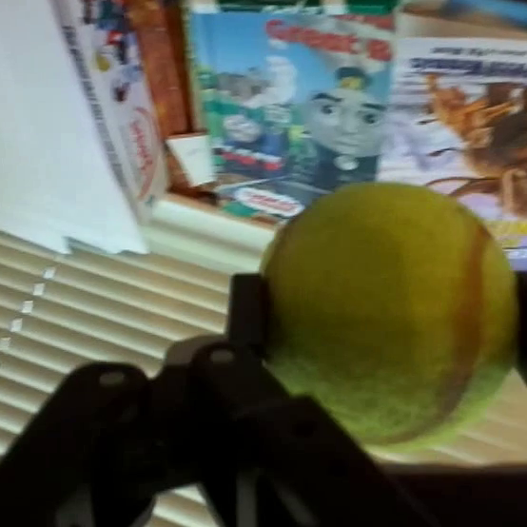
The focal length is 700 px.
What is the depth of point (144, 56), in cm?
49.9
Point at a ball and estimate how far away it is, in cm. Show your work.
Location: (390, 312)
Endpoints: (283, 227), (496, 389)
Apparent size = sqrt((496 - 283)**2 + (389 - 227)**2) = 268 px
Actual size ~ 5.7 cm
Depth = focal length * actual size / apparent size = 700 * 5.7 / 268 = 14.9 cm
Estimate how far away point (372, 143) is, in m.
0.479
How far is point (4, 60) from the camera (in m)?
0.454
